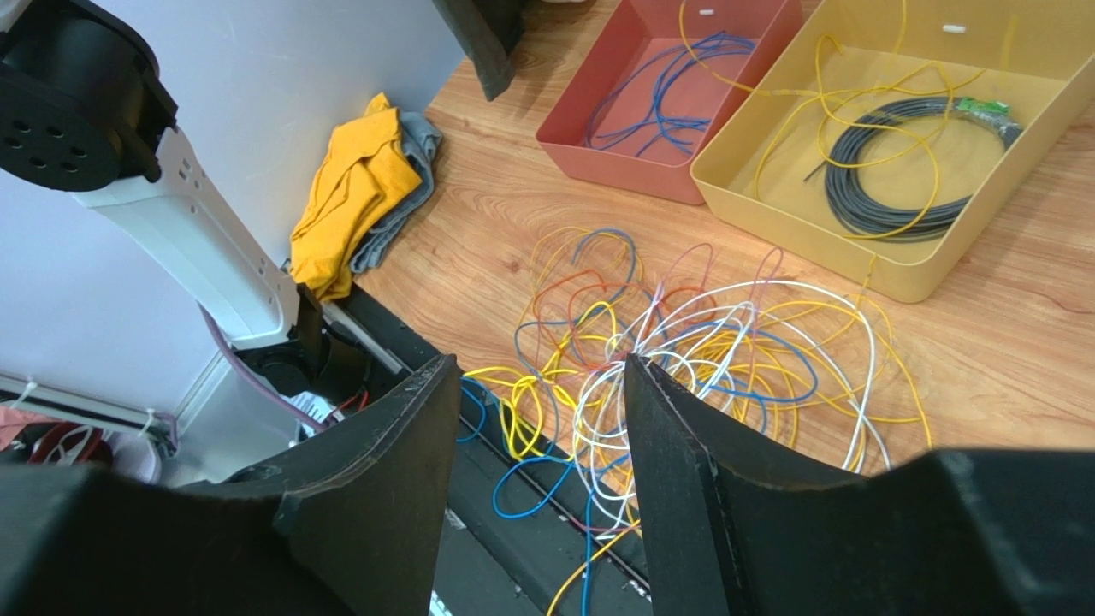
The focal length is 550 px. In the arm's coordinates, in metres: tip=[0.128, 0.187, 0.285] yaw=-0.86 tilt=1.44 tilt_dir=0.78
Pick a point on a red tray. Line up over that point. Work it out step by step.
Red tray: pixel (604, 161)
Spot straight below the gripper: (754, 524)
Error right in the picture ≈ -0.061 m
Error up in the picture ≈ 0.311 m
Picture right, in the arm's axes = (cos(yaw), sin(yaw)) = (cos(-0.86), sin(-0.86)) = (0.652, -0.758)
Picture up, in the arm's axes = (-sin(yaw), cos(yaw)) = (0.758, 0.652)
Move = error right · picture right + error up · picture up = -0.061 · (0.652, -0.758) + 0.311 · (0.758, 0.652) = (0.196, 0.249) m
Goal = tip + move = (0.128, 0.187) + (0.196, 0.249) = (0.324, 0.436) m
Length of the move = √(0.196² + 0.249²) = 0.317 m
Lined up before the move (within 0.02 m)? 0.317 ≥ 0.02, so no
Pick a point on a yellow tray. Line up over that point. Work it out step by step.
Yellow tray: pixel (823, 251)
Spot straight below the gripper: (754, 524)
Error right in the picture ≈ 0.086 m
Error up in the picture ≈ 0.167 m
Picture right, in the arm's axes = (cos(yaw), sin(yaw)) = (cos(-0.86), sin(-0.86)) = (0.652, -0.758)
Picture up, in the arm's axes = (-sin(yaw), cos(yaw)) = (0.758, 0.652)
Move = error right · picture right + error up · picture up = 0.086 · (0.652, -0.758) + 0.167 · (0.758, 0.652) = (0.183, 0.044) m
Goal = tip + move = (0.128, 0.187) + (0.183, 0.044) = (0.311, 0.231) m
Length of the move = √(0.183² + 0.044²) = 0.188 m
Lined up before the move (within 0.02 m)? 0.188 ≥ 0.02, so no
